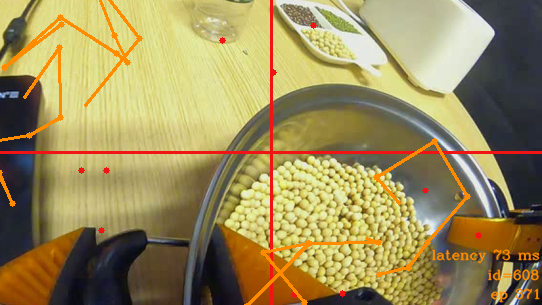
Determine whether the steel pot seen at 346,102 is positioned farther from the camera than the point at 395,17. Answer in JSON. {"estimate": false}
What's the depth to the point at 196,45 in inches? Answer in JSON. {"estimate_in": 11.3}
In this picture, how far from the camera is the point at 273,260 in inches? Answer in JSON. {"estimate_in": 5.0}
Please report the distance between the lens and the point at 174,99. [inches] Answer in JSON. {"estimate_in": 9.2}
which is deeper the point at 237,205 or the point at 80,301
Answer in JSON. {"estimate": "point at 237,205"}
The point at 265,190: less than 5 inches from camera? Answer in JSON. {"estimate": false}
